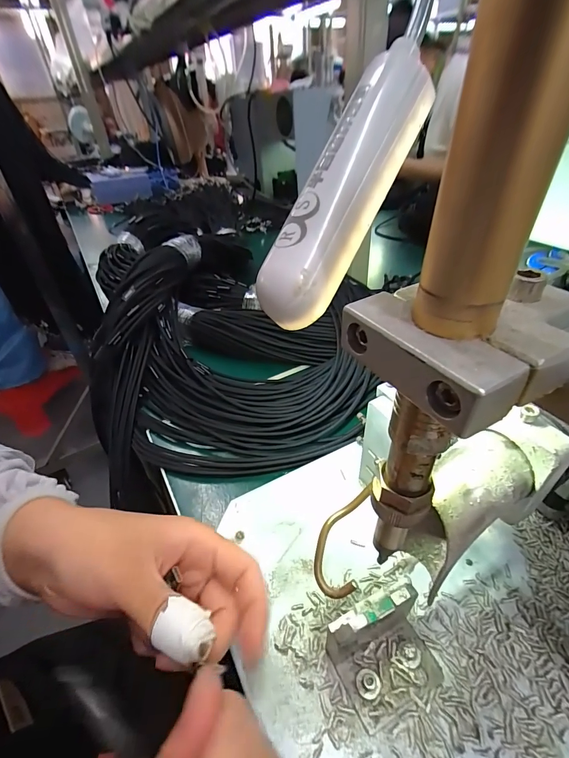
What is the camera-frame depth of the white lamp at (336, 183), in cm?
10.1
